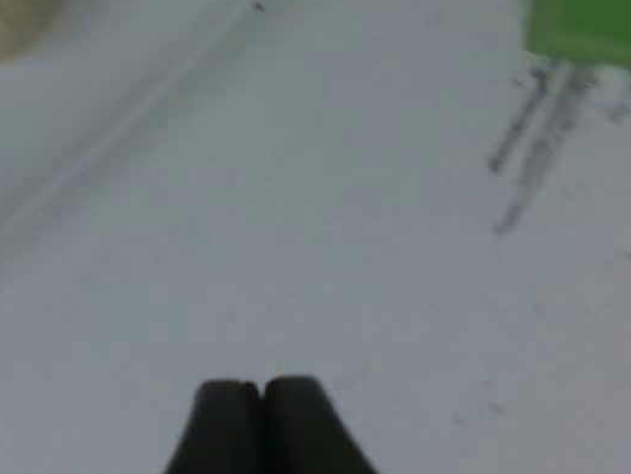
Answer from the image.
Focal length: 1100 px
1. Estimate how far from the lens the surface at column 464, row 296 is. [inches] Digits only.
15.1
2. 30 in — is the surface at column 578, row 320 closer than that to the camera?
Yep.
3. At what distance from the camera does the surface at column 498, row 119 appear? [inches] Digits only.
15.2
4. What's the depth to the surface at column 549, row 29? [inches] Digits only.
14.2
5. Give me the range from the camera to the surface at column 371, row 329. [inches] Digits only.
14.9
6. From where this photo was taken, how far away is the surface at column 73, row 258? [inches] Digits only.
14.4
7. From where this photo was taken, how far away is the surface at column 585, row 218? [inches] Digits only.
15.3
